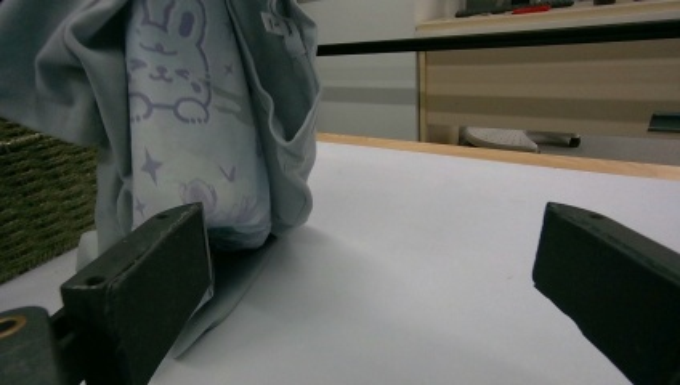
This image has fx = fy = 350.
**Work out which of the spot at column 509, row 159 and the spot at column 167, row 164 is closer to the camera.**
The spot at column 167, row 164 is closer.

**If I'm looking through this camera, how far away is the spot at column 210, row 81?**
I'd estimate 20.5 centimeters.

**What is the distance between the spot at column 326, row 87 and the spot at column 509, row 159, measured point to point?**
~141.2 centimeters

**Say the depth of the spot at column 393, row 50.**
Maybe 120.9 centimeters.

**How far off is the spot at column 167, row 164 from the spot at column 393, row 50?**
roughly 115.9 centimeters

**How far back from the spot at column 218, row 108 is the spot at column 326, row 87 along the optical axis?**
It's 154.6 centimeters deeper.

